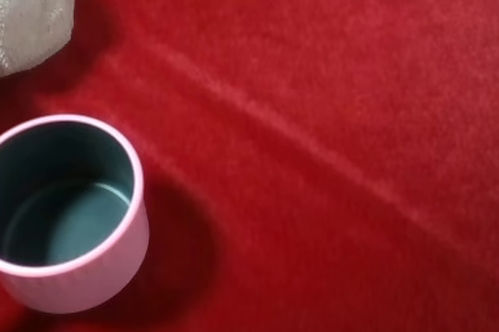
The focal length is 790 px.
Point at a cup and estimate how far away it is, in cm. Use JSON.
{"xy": [51, 204], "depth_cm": 42.0}
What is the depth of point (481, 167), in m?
0.421
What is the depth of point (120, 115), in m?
0.457
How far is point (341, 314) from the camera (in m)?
0.373
